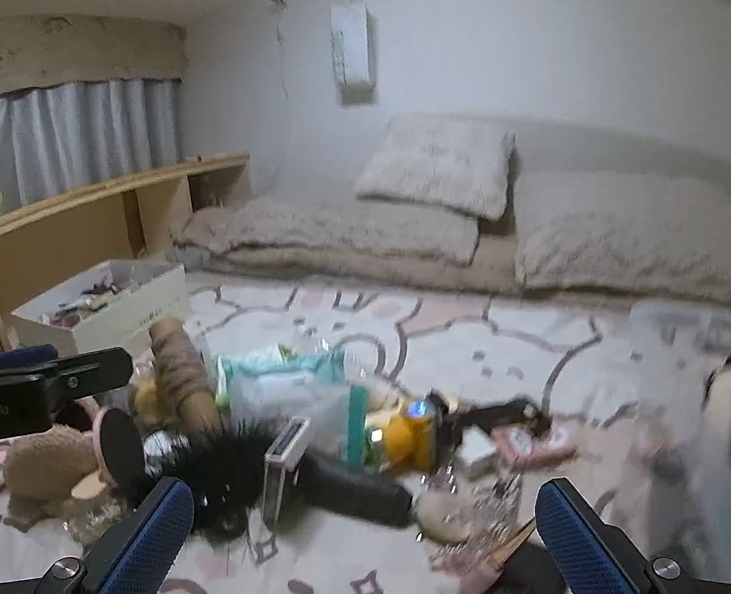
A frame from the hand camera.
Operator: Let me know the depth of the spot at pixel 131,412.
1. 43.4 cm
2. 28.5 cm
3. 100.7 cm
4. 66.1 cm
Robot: 1
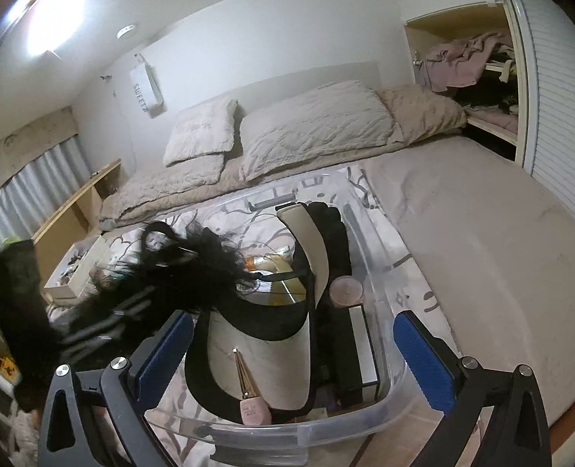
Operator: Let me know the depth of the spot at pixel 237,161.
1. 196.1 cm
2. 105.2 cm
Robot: 2
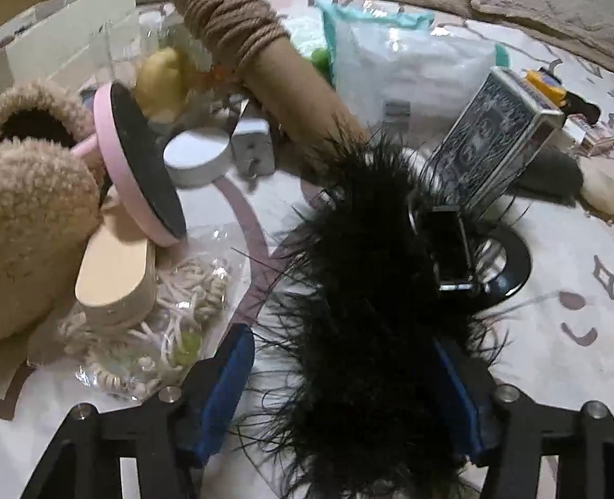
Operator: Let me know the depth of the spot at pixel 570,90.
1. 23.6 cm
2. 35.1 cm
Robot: 2
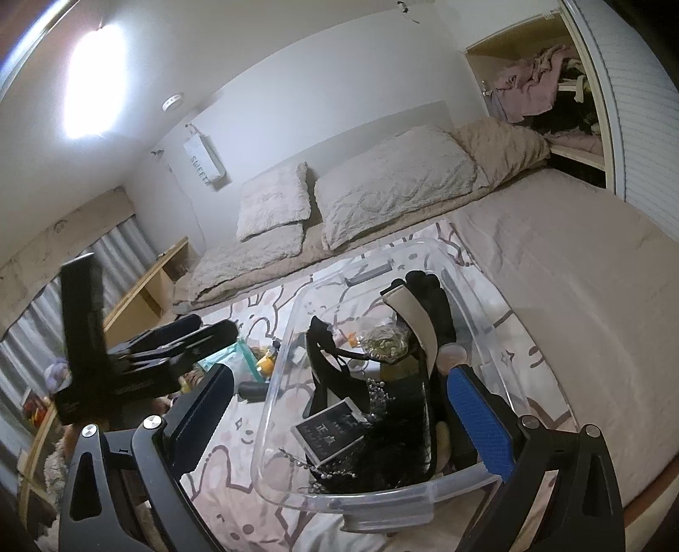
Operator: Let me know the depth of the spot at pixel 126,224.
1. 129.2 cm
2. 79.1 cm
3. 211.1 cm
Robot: 1
